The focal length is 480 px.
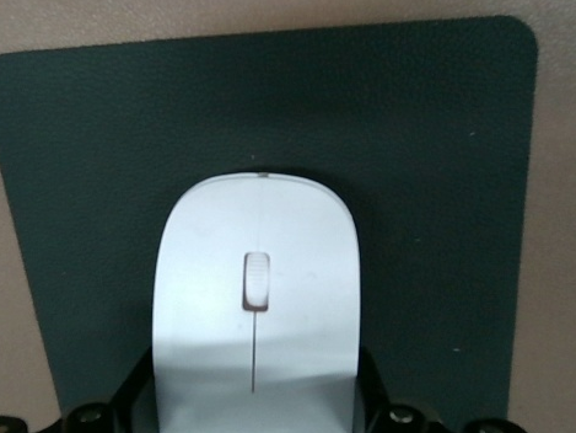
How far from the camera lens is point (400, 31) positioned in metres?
0.135

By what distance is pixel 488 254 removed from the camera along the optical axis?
156 millimetres

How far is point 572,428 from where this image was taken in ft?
0.585

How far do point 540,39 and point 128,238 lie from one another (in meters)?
0.139

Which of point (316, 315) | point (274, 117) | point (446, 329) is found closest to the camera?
point (316, 315)

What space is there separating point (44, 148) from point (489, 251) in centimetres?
14.5

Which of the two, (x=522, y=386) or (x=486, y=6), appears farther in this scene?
(x=522, y=386)

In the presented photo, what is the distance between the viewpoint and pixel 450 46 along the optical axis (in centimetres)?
13.6

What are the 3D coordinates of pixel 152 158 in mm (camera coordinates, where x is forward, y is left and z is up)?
(146, 42, 18)

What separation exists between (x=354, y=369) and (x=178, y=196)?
0.074m

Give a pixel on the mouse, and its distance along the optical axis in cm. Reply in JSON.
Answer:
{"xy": [254, 324], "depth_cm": 11.9}

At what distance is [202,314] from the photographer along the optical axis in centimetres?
12.0

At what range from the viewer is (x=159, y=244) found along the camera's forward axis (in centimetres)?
15.3

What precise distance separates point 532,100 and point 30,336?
183 mm

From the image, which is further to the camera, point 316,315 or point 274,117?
point 274,117

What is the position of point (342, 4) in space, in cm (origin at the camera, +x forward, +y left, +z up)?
(13.4, -1.5, 6.0)

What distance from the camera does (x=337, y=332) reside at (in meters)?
0.121

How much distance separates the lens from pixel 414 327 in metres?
0.164
